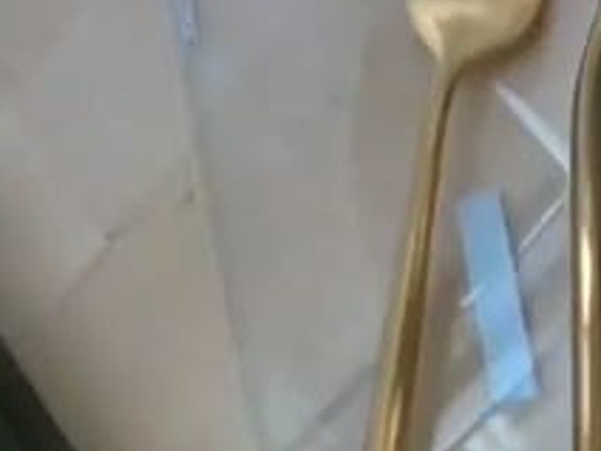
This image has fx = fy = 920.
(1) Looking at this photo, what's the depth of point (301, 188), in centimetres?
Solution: ~19.6 cm
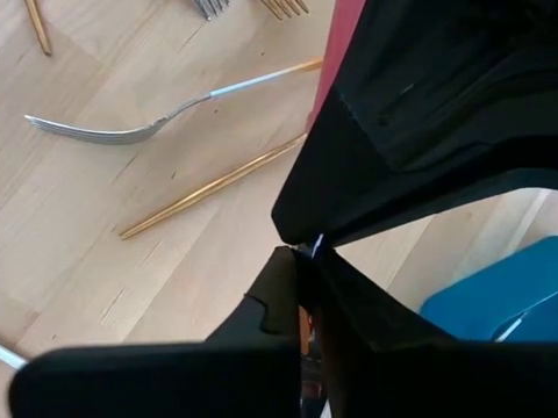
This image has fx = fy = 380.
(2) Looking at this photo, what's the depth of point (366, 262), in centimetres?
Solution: ~27.7 cm
